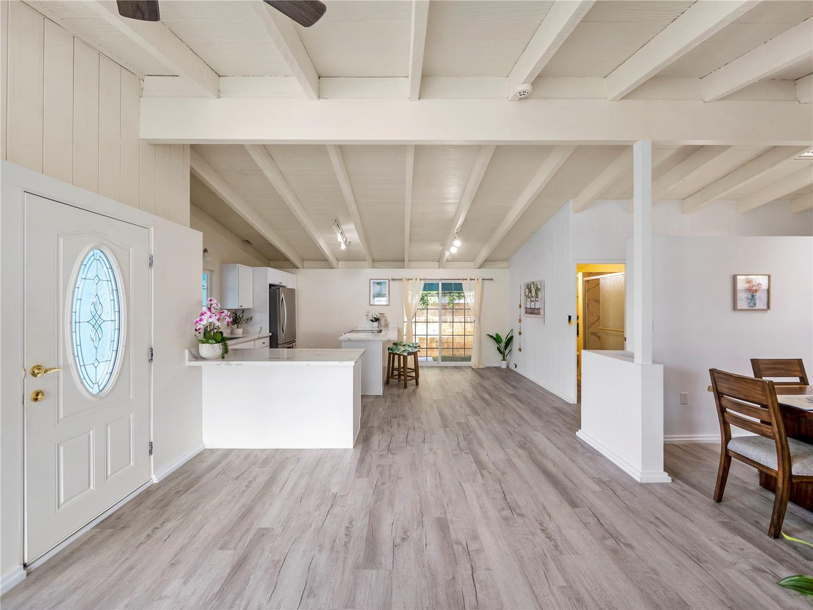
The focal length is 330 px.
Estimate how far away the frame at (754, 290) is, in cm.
346.4
